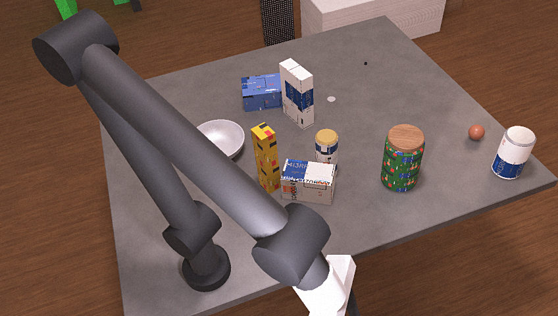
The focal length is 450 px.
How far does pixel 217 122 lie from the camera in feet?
4.12

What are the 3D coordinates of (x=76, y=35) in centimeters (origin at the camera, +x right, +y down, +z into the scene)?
(-27.1, -16.3, 60.6)

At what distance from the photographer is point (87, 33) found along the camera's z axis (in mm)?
615

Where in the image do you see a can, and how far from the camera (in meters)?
(513, 152), 1.027 meters

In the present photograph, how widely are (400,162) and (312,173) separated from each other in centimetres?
19.9

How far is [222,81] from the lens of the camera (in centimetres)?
144.1

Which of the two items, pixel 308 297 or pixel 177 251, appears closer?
pixel 308 297

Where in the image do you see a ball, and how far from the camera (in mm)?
(476, 131), 1163 mm

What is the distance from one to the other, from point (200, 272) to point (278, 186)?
298 millimetres

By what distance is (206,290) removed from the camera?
94.5cm

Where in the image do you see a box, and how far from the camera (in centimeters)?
[308,181], 104.2 centimeters

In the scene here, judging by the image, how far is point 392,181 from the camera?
106.9cm

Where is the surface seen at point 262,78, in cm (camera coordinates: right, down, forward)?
(-5.0, -23.6, 133.9)

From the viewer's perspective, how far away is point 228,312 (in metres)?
1.63

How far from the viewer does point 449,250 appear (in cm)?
173.0

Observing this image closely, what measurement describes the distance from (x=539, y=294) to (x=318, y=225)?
1.36m

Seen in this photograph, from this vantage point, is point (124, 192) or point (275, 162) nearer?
point (275, 162)

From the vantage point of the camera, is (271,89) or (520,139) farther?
(271,89)

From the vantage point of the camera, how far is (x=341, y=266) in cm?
73.2

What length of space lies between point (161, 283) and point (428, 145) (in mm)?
745
